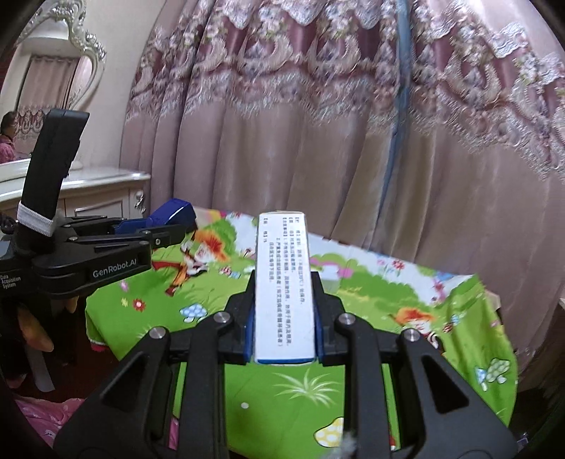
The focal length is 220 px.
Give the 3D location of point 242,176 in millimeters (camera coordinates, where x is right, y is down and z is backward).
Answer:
(-149, -157, -742)

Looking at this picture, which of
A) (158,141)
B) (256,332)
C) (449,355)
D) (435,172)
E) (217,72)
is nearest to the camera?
(256,332)

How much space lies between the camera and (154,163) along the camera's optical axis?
0.738 m

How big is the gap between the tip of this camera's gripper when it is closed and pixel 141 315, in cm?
34.8

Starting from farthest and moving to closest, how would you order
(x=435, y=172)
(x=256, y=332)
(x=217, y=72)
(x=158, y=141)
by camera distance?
(x=158, y=141)
(x=217, y=72)
(x=435, y=172)
(x=256, y=332)

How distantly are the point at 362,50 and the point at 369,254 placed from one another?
0.692 metres

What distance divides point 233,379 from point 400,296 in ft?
1.601

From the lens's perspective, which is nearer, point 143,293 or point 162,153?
point 143,293

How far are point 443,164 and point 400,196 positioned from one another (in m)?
0.179

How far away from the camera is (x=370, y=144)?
1.772 ft

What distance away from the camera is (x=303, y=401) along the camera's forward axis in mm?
219

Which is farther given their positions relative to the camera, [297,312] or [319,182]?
[319,182]

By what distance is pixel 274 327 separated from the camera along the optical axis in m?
0.078

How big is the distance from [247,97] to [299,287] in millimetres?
708

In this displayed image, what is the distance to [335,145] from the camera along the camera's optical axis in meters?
0.617

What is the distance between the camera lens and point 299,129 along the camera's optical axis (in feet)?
2.214

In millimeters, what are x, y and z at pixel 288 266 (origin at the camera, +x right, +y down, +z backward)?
(1, 19, -93)

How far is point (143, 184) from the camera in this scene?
693mm

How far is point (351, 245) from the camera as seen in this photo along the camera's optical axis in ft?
2.267

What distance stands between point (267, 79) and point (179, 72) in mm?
390

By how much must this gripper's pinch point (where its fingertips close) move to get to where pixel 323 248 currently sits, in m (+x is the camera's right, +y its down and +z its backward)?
(0.122, 0.050, -0.560)

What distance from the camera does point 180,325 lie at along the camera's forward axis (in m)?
0.319

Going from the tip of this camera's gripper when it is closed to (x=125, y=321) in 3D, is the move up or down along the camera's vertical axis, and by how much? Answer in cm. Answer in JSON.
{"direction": "down", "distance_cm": 14.2}

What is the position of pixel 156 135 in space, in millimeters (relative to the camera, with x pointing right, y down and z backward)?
(-519, -345, -715)

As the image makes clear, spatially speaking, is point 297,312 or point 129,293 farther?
point 129,293

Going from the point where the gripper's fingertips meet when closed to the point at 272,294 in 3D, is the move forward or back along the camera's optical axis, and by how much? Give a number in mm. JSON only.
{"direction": "back", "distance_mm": 43}

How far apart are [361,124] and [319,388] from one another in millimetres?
677
